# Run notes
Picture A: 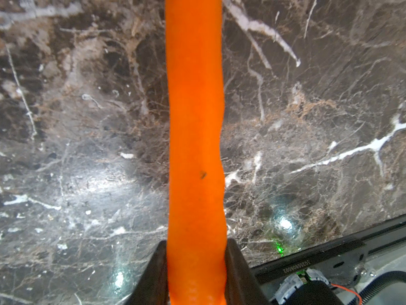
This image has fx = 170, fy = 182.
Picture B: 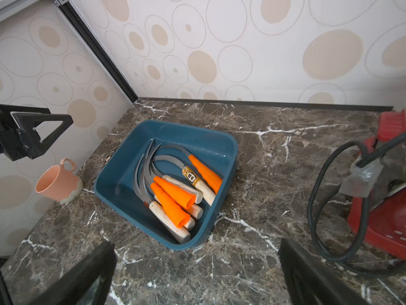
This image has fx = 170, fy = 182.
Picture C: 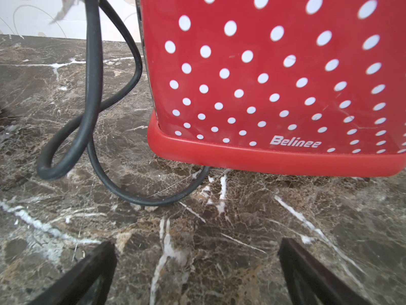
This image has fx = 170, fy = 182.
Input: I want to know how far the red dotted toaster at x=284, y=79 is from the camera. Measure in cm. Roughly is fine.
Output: approx. 11 centimeters
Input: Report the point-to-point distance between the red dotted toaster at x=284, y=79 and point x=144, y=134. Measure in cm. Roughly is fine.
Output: approx. 16 centimeters
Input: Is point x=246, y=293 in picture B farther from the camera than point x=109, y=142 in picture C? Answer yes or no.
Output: yes
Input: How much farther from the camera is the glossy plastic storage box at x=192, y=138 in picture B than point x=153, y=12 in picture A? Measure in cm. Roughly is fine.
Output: 37 centimeters
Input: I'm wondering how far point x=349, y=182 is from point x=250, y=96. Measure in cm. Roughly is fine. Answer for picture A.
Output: approx. 15 centimeters
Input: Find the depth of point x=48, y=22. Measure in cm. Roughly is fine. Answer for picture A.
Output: approx. 9 centimeters
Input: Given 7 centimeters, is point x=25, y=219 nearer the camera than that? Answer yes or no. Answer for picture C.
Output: no
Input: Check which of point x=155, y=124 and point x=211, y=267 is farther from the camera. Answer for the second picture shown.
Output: point x=155, y=124
